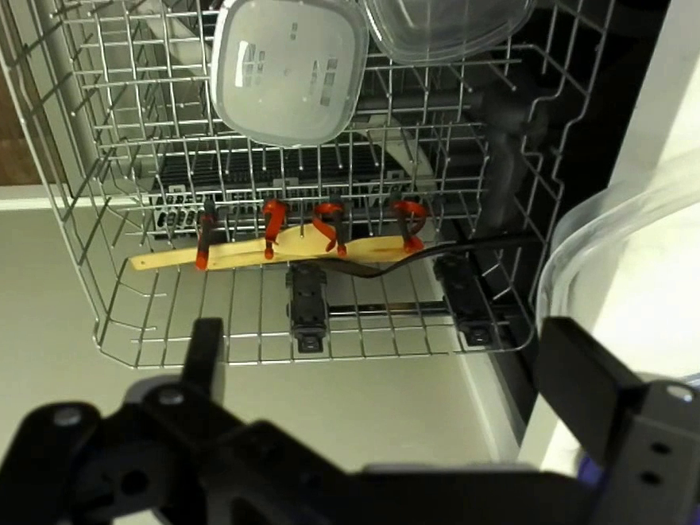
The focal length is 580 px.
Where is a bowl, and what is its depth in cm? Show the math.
Position in the image: (288, 75)
Edge pixels: (210, 73), (363, 73)
Apparent size = 363 - 210 = 153 px
Real size ≈ 15.1 cm
Depth = focal length * real size / apparent size = 580 * 15.1 / 153 = 57.2 cm
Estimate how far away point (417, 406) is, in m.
0.853
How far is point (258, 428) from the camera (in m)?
0.097
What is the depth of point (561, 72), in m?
0.572
